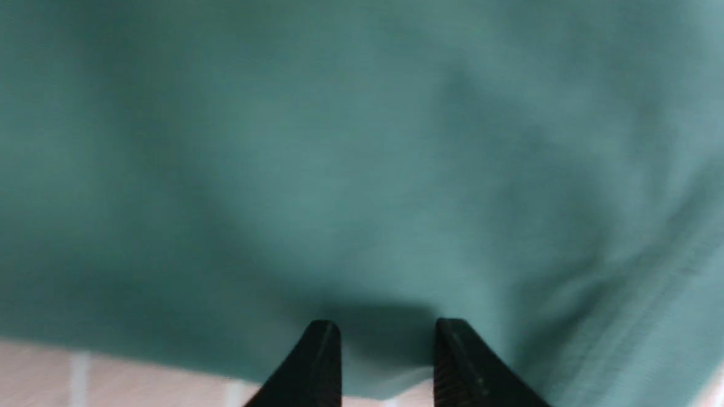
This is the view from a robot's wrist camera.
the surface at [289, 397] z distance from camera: 83 mm
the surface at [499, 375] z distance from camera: 89 mm
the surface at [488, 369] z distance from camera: 91 mm
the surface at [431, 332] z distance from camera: 135 mm
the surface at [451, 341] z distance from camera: 101 mm
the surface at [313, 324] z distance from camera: 110 mm
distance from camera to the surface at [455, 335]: 103 mm
